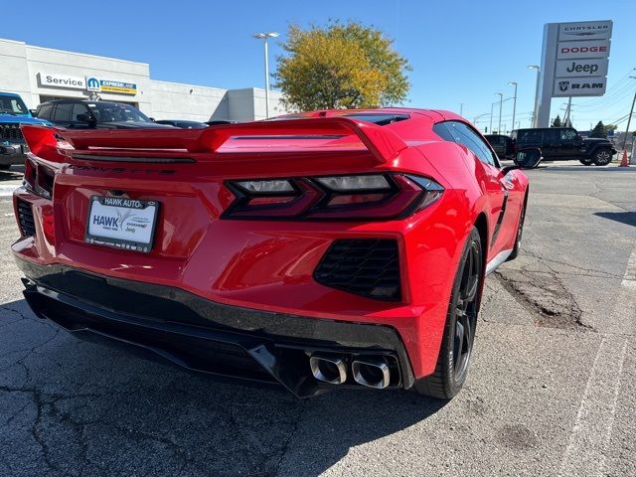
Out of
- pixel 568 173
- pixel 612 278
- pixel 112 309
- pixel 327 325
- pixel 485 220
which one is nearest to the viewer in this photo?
pixel 327 325

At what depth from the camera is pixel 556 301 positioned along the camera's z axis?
374cm

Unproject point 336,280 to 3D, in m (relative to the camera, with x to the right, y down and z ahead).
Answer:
(0.06, 0.14, 1.58)

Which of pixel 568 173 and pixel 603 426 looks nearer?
pixel 603 426

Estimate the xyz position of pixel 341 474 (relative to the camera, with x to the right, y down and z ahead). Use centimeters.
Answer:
(9, 91, 182)

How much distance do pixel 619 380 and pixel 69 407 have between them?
278 centimetres

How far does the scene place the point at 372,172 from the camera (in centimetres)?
156

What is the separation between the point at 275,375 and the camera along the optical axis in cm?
165

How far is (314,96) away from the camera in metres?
30.0

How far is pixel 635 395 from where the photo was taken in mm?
2338

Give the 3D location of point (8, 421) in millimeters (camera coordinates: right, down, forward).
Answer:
(-1393, 825, 2125)

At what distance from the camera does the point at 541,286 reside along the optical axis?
4113 millimetres

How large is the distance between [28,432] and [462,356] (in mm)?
2032

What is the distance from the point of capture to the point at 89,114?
11938 millimetres

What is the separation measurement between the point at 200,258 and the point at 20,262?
122 cm

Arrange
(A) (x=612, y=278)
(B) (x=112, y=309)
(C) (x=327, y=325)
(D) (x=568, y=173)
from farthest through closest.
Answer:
(D) (x=568, y=173) → (A) (x=612, y=278) → (B) (x=112, y=309) → (C) (x=327, y=325)

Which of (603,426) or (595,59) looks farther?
(595,59)

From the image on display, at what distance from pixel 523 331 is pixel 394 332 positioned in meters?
1.96

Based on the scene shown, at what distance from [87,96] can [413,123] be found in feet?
110

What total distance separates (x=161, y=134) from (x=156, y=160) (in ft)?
0.37

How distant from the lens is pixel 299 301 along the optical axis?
1585 millimetres

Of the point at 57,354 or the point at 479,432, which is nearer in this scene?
the point at 479,432

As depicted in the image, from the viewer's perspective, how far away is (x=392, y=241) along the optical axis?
60.4 inches
